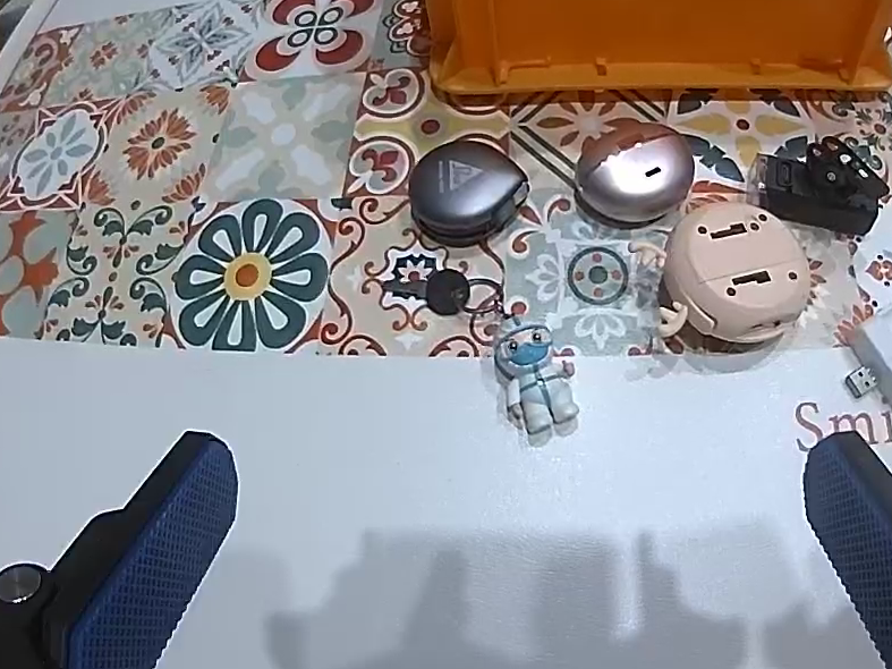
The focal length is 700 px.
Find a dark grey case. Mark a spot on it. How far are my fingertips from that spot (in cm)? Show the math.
Where the fingertips would meet: at (518, 423), depth ≈ 13.1 cm
Dark grey case: at (467, 192), depth ≈ 34.2 cm
Forward = object depth - fingertip depth = 34.2 - 13.1 = 21.1 cm
Right of the fingertips ≈ -2.6 cm
Down from the fingertips ≈ -5.9 cm
Straight-line distance = sqrt(forward^2 + right^2 + down^2) = sqrt(21.1^2 + (-2.6)^2 + (-5.9)^2) = 22.1 cm
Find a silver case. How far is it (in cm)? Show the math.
Position in the image: (634, 172)
Edges: (575, 169), (693, 182)
Size in the image = sqrt((693 - 575)^2 + (182 - 169)^2) = 119 px
True size ≈ 6.1 cm
Depth = focal length * true size / size in the image = 700 * 6.1 / 119 = 35.9 cm
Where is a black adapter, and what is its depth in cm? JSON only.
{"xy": [826, 186], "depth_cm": 33.3}
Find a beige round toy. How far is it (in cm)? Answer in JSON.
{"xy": [739, 277], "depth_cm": 29.9}
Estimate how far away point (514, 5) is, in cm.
35.6
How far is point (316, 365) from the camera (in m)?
0.325
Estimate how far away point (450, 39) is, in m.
0.408
